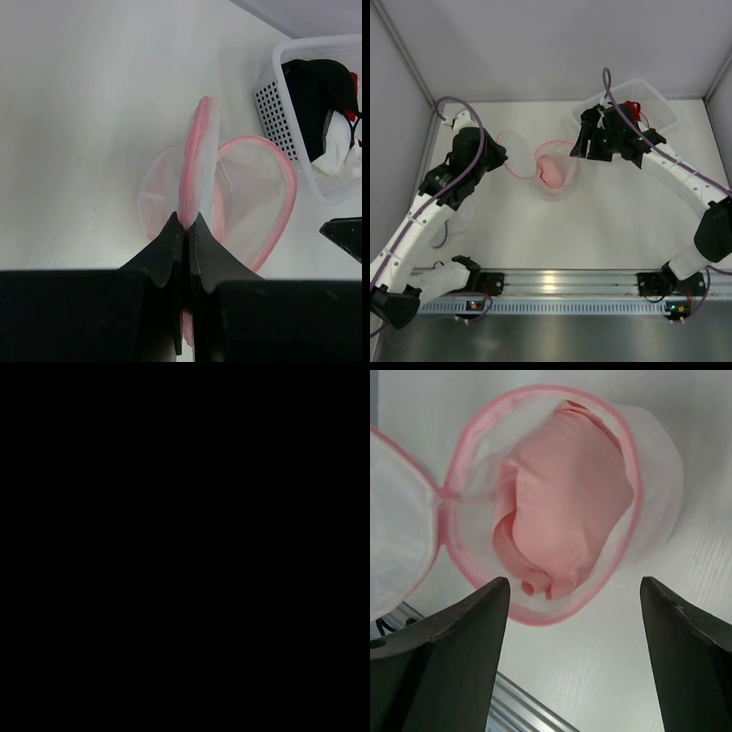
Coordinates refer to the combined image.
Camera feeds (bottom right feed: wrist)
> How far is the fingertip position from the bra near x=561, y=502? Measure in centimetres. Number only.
11.8
